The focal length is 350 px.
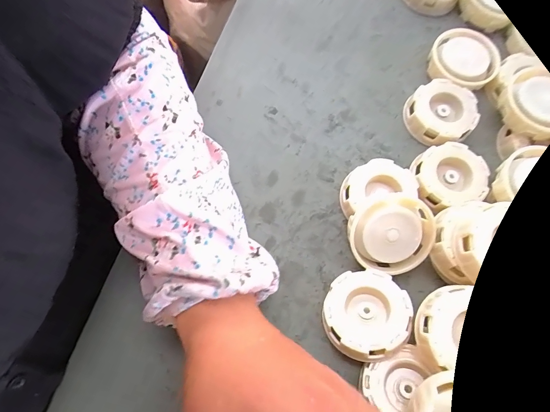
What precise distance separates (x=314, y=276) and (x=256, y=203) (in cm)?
7.7

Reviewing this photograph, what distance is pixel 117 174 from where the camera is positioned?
22.4cm

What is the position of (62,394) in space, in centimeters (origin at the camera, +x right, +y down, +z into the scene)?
(-15.0, 13.3, 24.4)

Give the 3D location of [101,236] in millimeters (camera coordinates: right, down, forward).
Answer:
(-129, 23, 257)

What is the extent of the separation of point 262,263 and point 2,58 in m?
0.169

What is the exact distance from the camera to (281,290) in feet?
0.903

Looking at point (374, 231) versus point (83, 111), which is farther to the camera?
point (374, 231)

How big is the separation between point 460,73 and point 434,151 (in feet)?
0.307

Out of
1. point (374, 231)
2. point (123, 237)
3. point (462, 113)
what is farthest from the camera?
point (462, 113)

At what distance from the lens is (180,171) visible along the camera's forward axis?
0.222 meters

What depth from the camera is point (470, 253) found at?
0.236m

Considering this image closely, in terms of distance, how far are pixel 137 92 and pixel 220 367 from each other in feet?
0.576

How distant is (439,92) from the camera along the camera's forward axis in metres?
0.324

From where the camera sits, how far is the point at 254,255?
0.227m

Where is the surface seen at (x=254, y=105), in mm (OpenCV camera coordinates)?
(-19, -94, 324)

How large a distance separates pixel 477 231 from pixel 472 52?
0.648ft

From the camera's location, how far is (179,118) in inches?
9.24

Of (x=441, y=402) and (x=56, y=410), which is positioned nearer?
(x=441, y=402)

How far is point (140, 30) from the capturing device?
23.6 centimetres

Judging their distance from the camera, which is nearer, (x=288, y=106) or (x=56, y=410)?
(x=56, y=410)

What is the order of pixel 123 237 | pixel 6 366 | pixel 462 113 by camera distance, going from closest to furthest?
pixel 6 366, pixel 123 237, pixel 462 113

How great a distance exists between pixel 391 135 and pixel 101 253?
0.874 ft

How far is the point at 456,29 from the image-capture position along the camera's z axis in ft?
1.134
